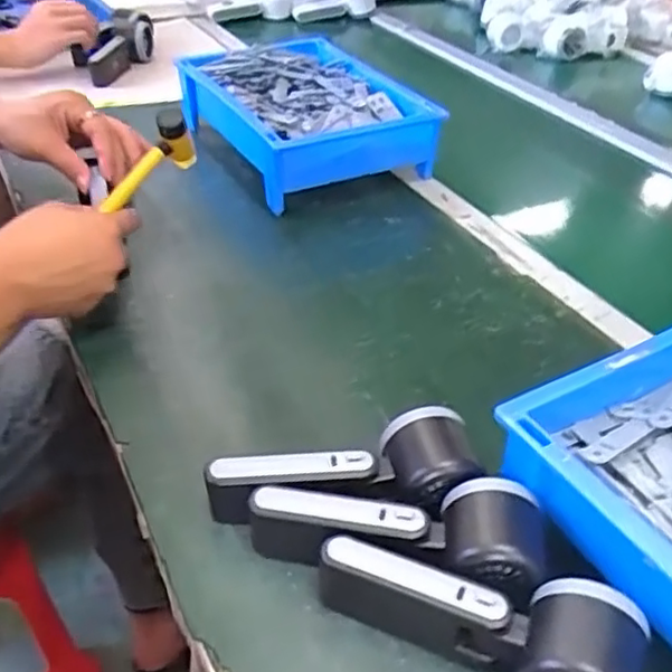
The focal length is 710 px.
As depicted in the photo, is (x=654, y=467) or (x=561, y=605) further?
(x=654, y=467)

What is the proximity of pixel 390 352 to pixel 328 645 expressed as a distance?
0.24 metres

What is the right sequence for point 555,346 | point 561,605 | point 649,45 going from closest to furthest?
1. point 561,605
2. point 555,346
3. point 649,45

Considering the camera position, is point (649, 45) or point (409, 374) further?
point (649, 45)

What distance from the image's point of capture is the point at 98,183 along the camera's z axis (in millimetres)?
651

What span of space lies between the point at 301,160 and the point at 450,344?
0.865 feet

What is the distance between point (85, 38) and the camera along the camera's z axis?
1.04 meters

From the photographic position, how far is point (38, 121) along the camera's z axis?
0.66 m

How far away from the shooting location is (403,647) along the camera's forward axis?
0.38m

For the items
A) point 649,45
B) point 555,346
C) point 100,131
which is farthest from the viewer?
point 649,45

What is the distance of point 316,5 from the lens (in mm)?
1416

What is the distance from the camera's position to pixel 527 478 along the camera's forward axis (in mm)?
410

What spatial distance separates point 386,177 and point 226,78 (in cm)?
23.7

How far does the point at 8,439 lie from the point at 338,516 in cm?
41.9

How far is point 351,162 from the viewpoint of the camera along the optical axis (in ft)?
2.44

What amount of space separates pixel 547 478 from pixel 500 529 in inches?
1.57

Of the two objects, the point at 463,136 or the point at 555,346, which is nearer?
the point at 555,346

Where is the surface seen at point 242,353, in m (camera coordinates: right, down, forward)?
(-0.076, 0.014, 0.571)

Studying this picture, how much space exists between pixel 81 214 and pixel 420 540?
36.0 cm

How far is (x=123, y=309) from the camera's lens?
1.999 ft

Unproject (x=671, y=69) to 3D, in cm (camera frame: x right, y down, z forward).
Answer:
(52.6, -41.7, 109.8)

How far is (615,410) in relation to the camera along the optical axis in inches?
17.66

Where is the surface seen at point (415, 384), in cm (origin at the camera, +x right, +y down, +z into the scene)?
(6.1, 3.7, 54.1)
